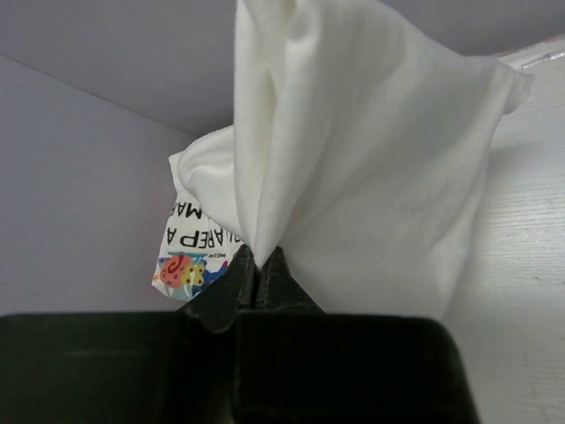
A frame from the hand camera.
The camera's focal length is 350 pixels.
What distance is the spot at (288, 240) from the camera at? ~15.4 centimetres
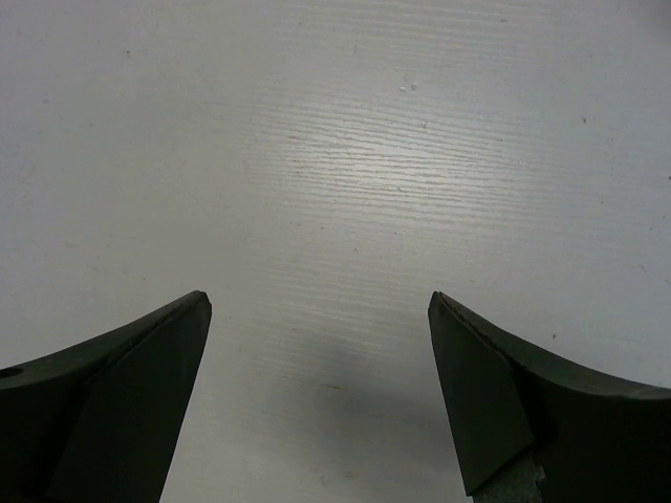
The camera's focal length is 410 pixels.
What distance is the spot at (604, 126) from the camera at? ~20.6 centimetres
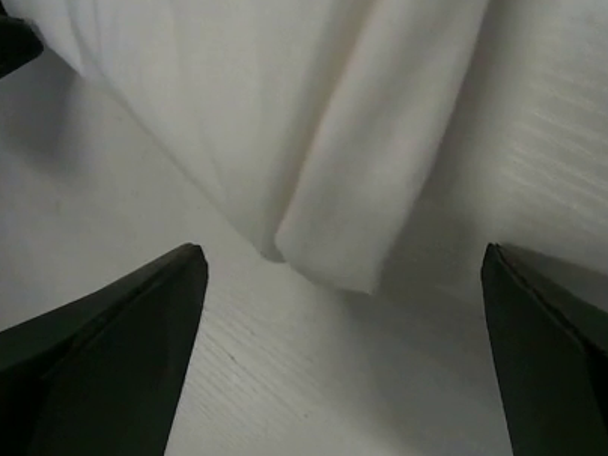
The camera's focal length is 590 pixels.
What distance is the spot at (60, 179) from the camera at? ~28.0 centimetres
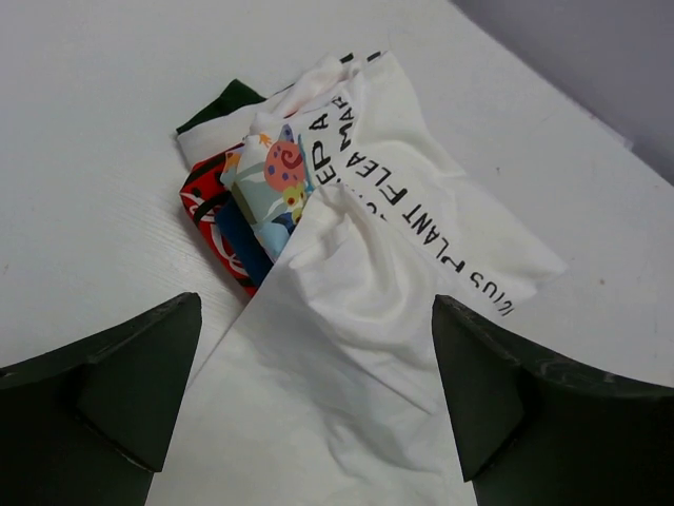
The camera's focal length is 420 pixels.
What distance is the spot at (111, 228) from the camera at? ~33.3 centimetres
